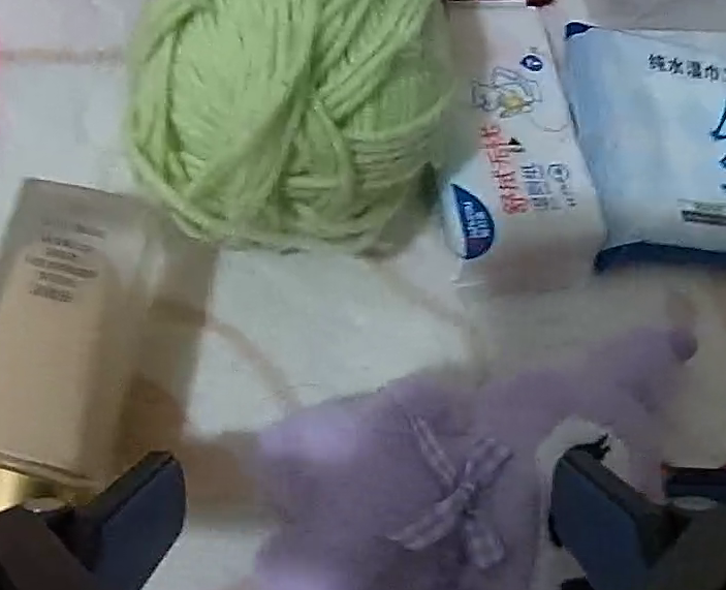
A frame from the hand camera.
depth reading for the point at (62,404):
0.154 m
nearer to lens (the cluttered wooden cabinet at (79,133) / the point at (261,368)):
Not found
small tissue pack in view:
Yes
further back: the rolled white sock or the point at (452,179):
Not visible
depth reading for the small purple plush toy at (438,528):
0.151 m
